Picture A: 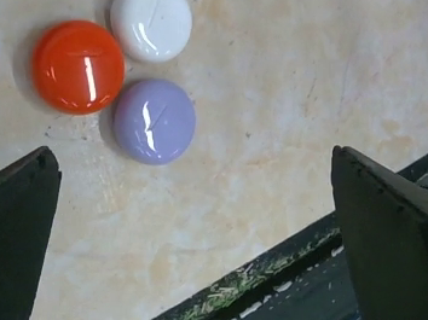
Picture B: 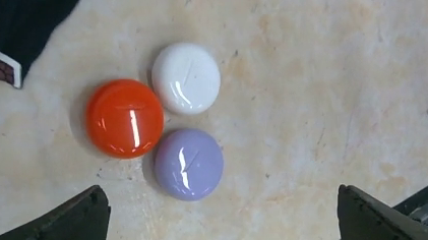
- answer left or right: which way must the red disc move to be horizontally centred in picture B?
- Right
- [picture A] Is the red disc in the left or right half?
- Left
